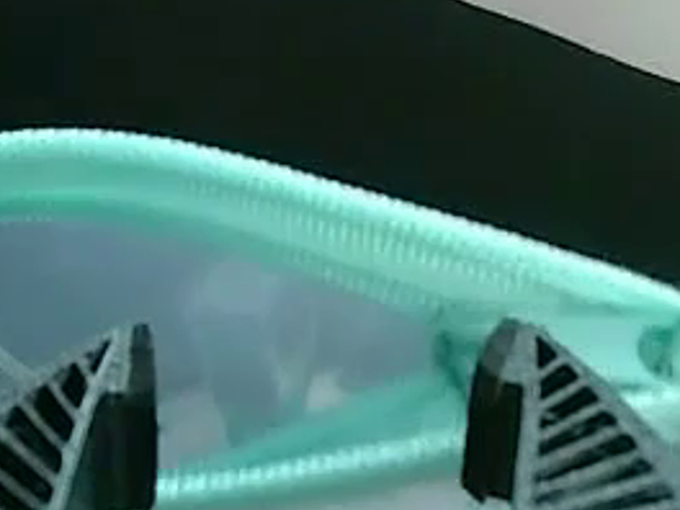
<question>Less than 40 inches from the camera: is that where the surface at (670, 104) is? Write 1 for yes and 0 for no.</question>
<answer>1</answer>
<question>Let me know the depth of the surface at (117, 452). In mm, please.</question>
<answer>Close to 130 millimeters.</answer>
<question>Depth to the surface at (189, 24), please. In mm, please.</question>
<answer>It's about 497 millimeters away.</answer>
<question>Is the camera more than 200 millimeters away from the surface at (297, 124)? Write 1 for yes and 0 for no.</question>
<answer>1</answer>
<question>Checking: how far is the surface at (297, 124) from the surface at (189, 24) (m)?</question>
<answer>Approximately 0.081 meters.</answer>
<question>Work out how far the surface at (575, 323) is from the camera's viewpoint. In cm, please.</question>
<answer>Approximately 18.0 centimeters.</answer>
